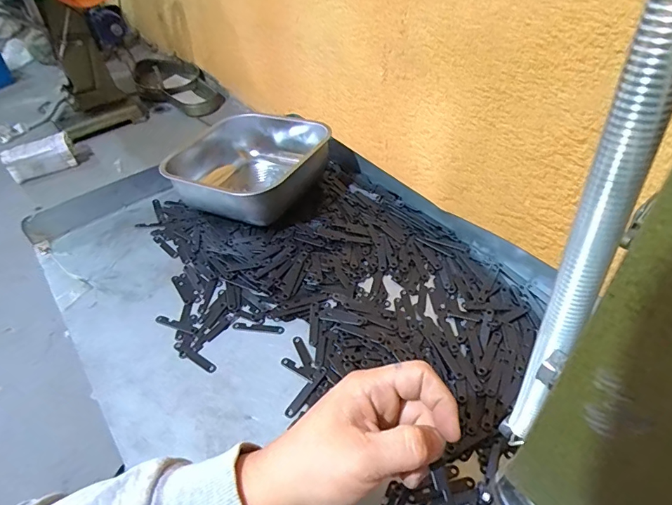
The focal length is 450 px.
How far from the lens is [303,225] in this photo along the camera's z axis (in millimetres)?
535

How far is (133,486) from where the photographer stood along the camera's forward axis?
275 millimetres

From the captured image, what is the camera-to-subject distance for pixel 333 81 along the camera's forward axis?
1.773 meters

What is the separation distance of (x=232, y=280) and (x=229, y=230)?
0.078 metres

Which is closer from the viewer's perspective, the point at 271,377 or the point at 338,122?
the point at 271,377

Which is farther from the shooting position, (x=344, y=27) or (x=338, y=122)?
(x=338, y=122)

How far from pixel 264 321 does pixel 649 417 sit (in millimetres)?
396

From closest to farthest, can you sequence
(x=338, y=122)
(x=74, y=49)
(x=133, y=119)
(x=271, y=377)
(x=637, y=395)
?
(x=637, y=395) < (x=271, y=377) < (x=338, y=122) < (x=74, y=49) < (x=133, y=119)

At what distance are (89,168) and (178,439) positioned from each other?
2.256 m

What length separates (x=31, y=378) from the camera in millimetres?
1358

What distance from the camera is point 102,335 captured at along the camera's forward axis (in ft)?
1.484

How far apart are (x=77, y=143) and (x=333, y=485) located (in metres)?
2.399

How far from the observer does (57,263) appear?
0.528 m

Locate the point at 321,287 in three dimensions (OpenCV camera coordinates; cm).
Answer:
(-1.5, 3.7, 47.1)

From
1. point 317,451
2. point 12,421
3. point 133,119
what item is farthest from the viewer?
point 133,119

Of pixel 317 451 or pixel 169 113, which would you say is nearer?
pixel 317 451

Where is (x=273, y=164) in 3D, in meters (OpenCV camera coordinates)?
(-0.092, -0.130, 0.657)

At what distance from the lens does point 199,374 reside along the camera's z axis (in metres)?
0.408

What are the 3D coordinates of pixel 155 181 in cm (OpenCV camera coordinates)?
(-24.5, -9.7, 60.6)

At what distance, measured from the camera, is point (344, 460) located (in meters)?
0.237

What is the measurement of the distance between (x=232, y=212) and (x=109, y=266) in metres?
0.155

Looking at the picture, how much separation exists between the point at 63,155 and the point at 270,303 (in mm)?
2126

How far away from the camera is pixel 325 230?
529 millimetres
